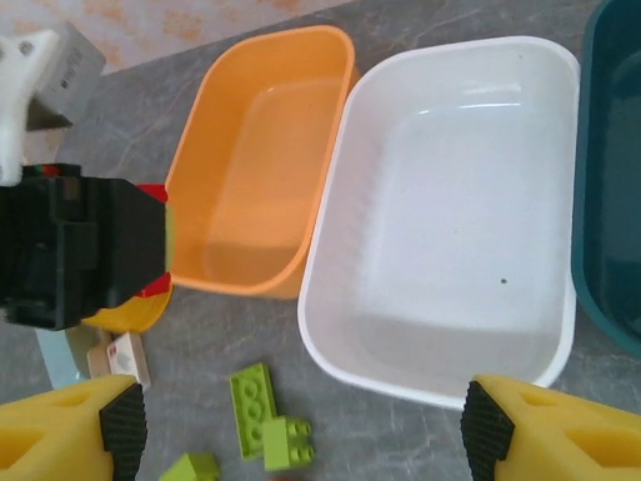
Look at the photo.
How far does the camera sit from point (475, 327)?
~33.7 centimeters
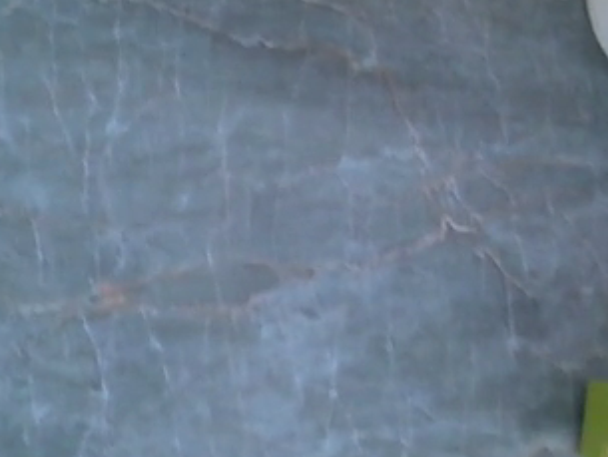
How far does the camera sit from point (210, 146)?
~27.3 centimeters
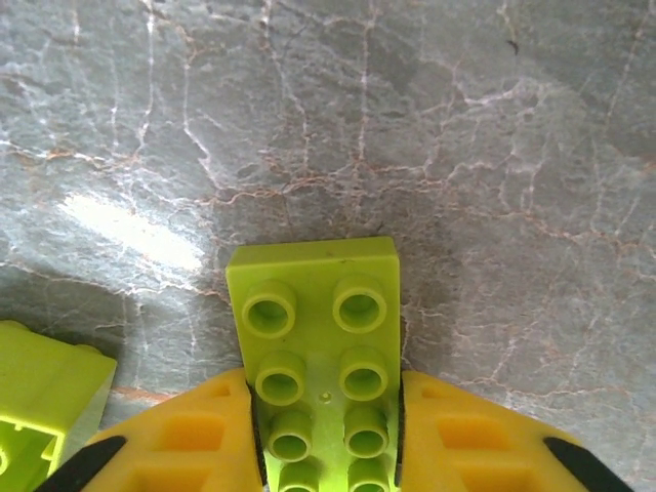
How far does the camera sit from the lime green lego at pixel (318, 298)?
~7.3 centimeters
